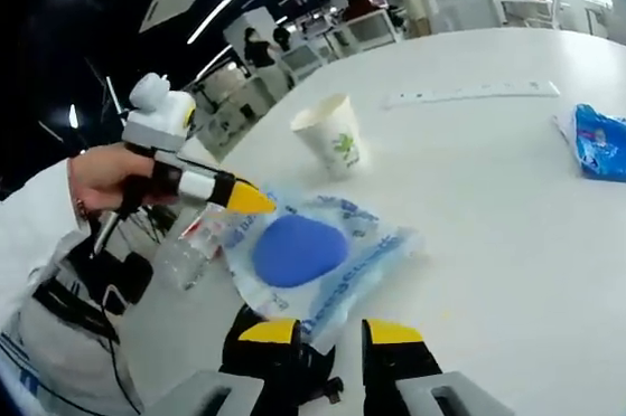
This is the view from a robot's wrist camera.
the long white power strip distance from lens	31.0 centimeters
the cream paper cup grip opening	5.6 centimeters
the long white power strip at (430,96) ↔ the cream paper cup at (328,130) distance	20.7 centimeters
